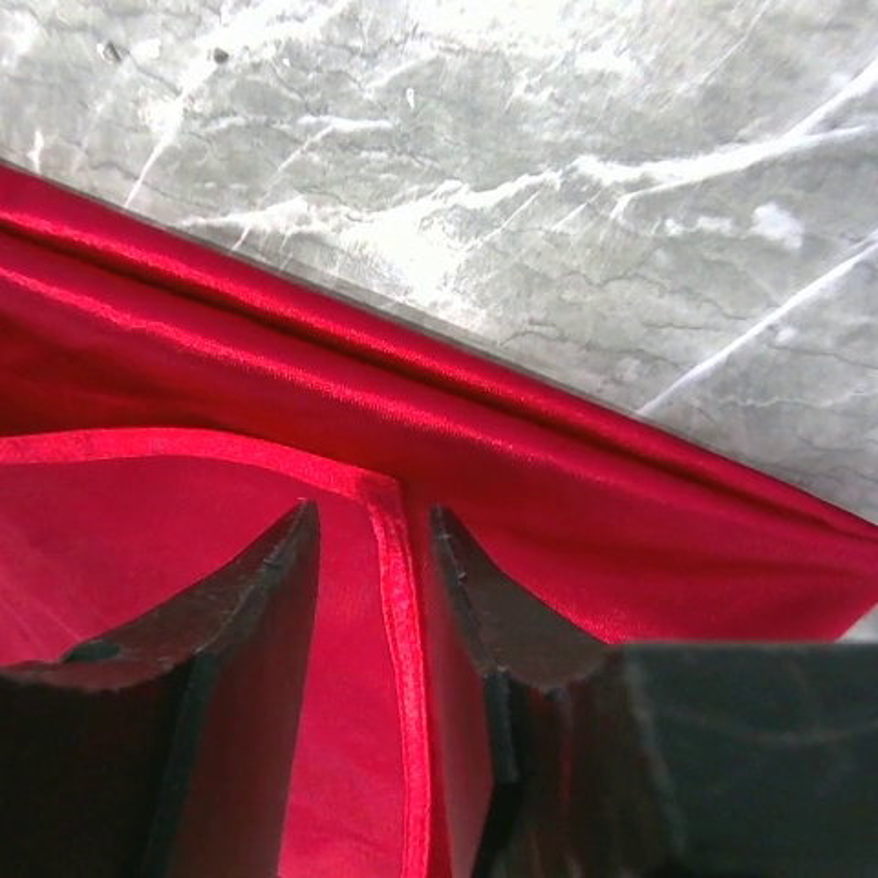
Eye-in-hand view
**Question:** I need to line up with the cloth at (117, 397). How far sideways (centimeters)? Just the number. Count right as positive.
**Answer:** -6.5

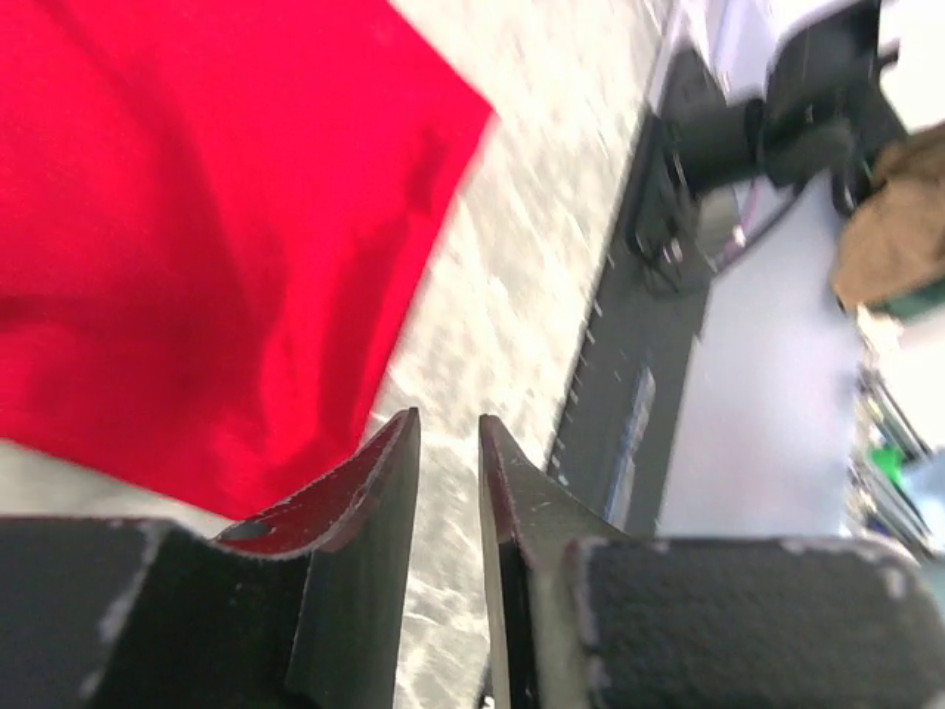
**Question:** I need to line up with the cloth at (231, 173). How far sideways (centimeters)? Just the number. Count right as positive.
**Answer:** -8.9

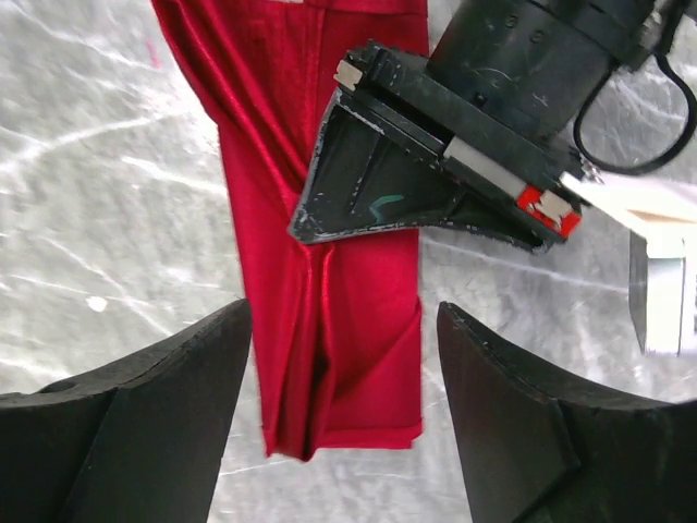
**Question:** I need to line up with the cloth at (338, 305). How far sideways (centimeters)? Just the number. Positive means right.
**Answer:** -0.5

